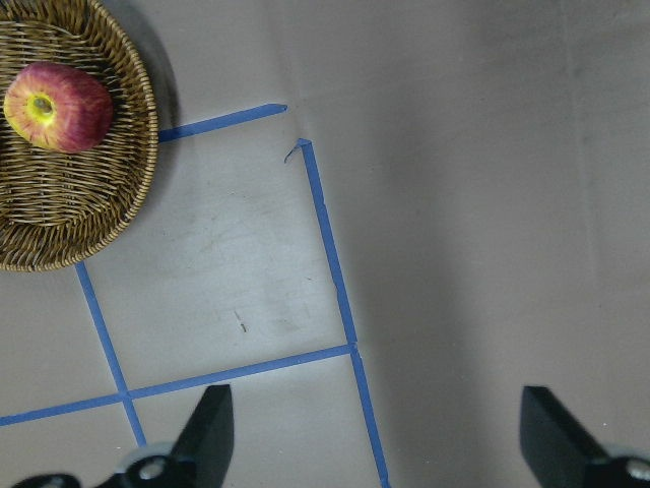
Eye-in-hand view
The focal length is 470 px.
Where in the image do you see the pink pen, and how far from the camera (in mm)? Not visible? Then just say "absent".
absent
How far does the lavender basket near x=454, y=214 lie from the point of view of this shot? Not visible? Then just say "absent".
absent
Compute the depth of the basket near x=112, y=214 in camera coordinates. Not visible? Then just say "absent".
Estimated at 410 mm.
